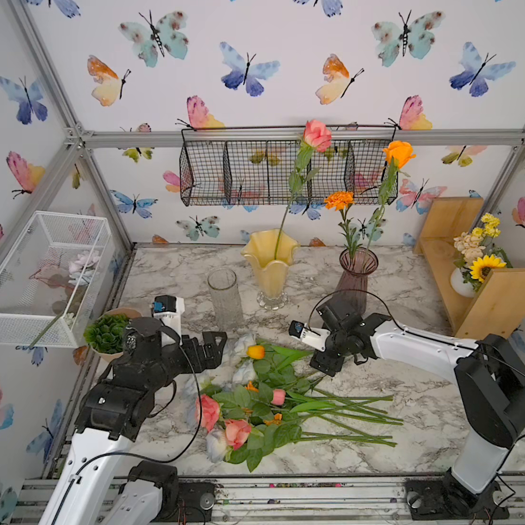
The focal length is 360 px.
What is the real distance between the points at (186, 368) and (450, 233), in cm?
91.8
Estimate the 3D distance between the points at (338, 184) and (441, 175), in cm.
30.3
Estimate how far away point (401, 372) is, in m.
0.942
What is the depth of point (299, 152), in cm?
87.2
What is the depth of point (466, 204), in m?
1.055
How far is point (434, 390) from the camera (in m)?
0.913
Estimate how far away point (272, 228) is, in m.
0.966
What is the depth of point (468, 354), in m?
0.510
